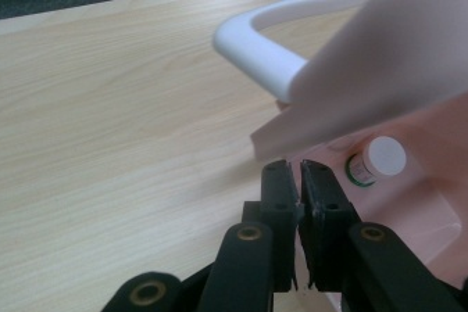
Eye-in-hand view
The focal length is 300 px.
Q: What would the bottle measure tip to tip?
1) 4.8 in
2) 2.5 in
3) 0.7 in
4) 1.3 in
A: 2
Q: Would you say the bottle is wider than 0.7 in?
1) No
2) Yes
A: 2
